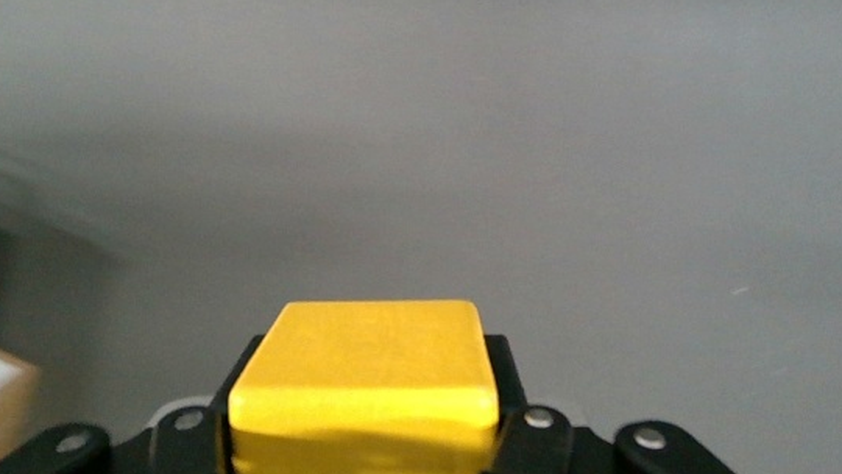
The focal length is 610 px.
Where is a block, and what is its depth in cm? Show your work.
Location: (365, 404)
Edge pixels: (229, 417), (498, 417)
Span in the image = 498 - 229 = 269 px
Real span ≈ 4.8 cm
Distance from the camera = focal length × real span / span in the image = 610 × 4.8 / 269 = 10.9 cm
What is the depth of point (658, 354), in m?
0.541
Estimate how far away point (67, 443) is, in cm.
10.7
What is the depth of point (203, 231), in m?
0.566
